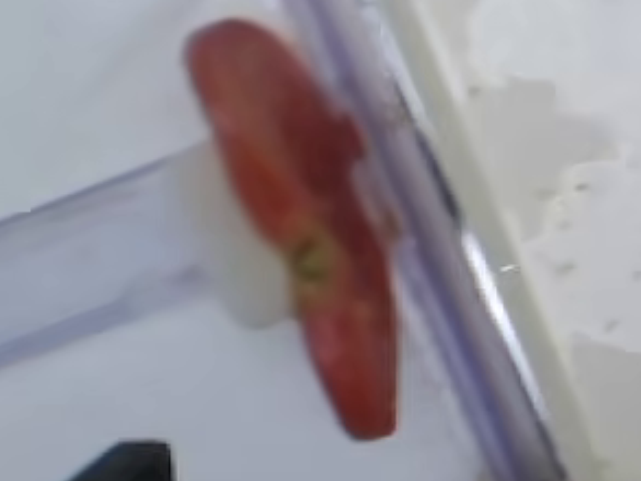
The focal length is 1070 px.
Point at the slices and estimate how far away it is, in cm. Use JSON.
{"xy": [300, 232], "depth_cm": 21.0}
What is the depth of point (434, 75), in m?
0.257
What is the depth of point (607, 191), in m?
0.266
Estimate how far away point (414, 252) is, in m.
0.267
